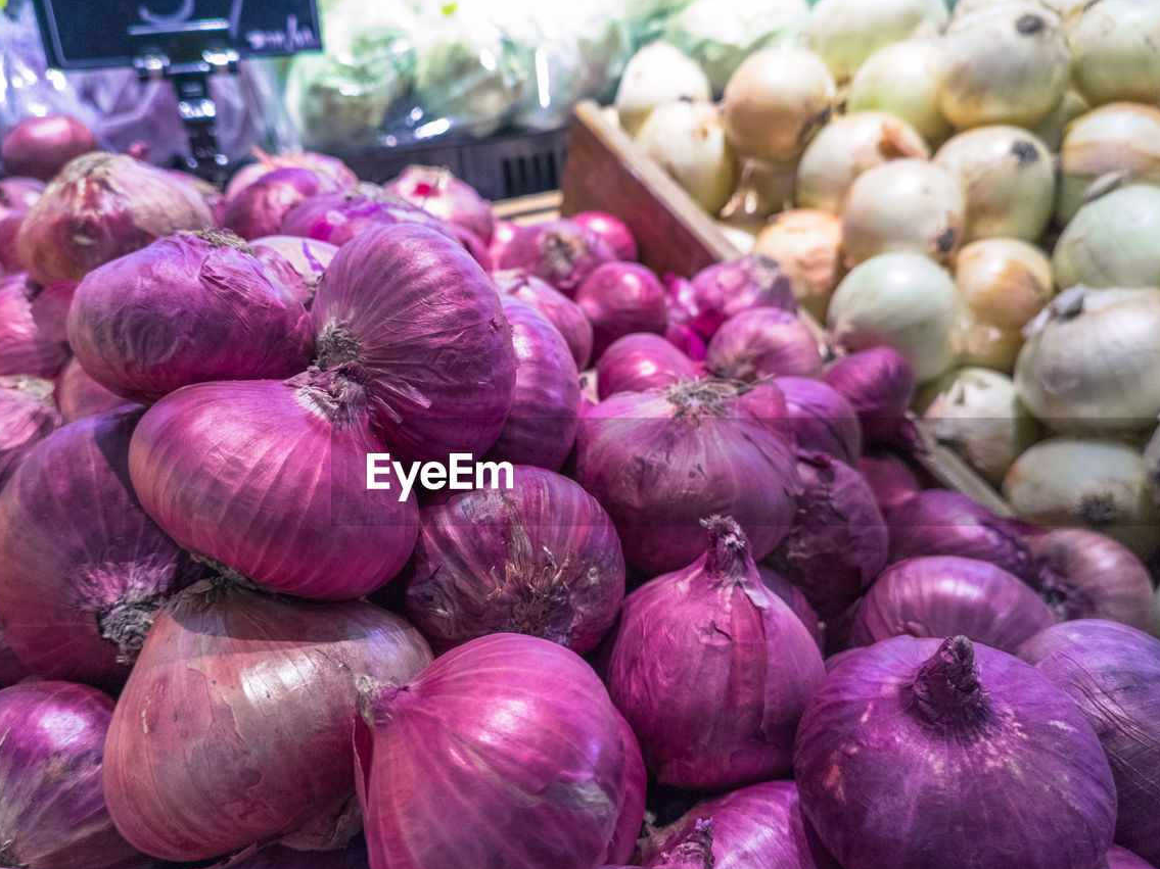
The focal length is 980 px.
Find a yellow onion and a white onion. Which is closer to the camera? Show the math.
Yellow onion: pixel (1003, 65), depth ≈ 56.2 cm
White onion: pixel (1086, 490), depth ≈ 45.5 cm
Compare the depths: 45.5 < 56.2
Answer: white onion
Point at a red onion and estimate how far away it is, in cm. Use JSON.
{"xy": [257, 724], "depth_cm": 22.9}
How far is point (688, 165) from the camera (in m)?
0.670
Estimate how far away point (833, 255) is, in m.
0.606
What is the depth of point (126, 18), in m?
0.509
